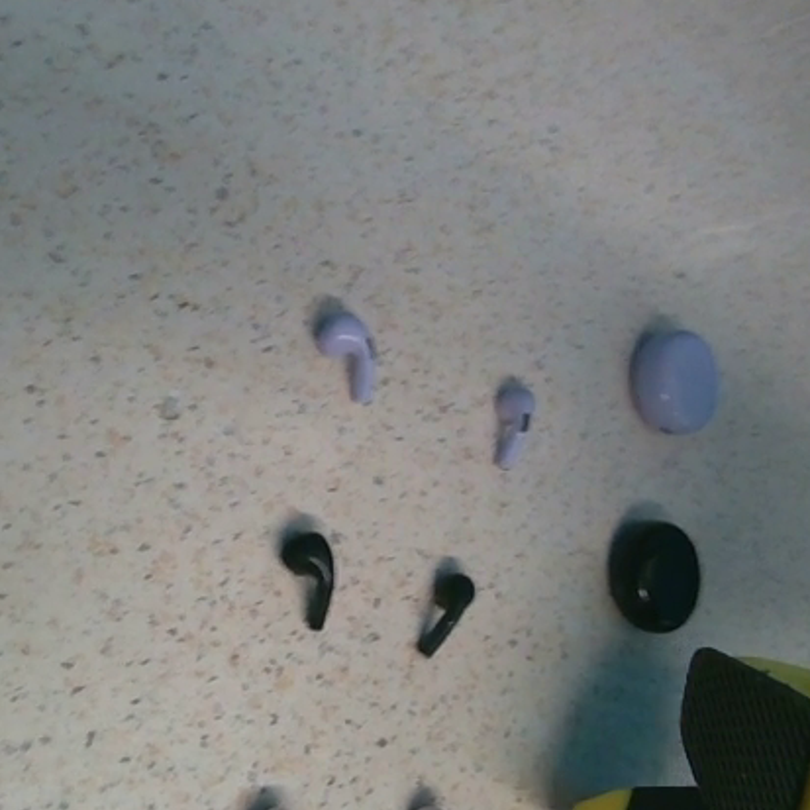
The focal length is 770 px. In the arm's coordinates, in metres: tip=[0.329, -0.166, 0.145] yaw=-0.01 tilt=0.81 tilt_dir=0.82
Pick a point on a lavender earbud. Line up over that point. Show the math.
Lavender earbud: at (342, 336)
Going straight down, the gripper lands at: (28, 577)
Gap right in the image: about 0.093 m
Gap up in the image: about 0.074 m
Image right, in the arm's axes = (cos(yaw), sin(yaw)) = (cos(-0.01), sin(-0.01)) = (1.000, -0.010)
Image up, in the arm's axes = (-sin(yaw), cos(yaw)) = (0.010, 1.000)
Move = gap right * image right + gap up * image up = 0.093 * (1.000, -0.010) + 0.074 * (0.010, 1.000) = (0.094, 0.073) m
Goal = tip + move = (0.329, -0.166) + (0.094, 0.073) = (0.423, -0.093) m
Distance to move = sqrt(0.094^2 + 0.073^2) = 0.119 m
Lined up before the move (within 0.02 m)? 0.119 >= 0.02, so no
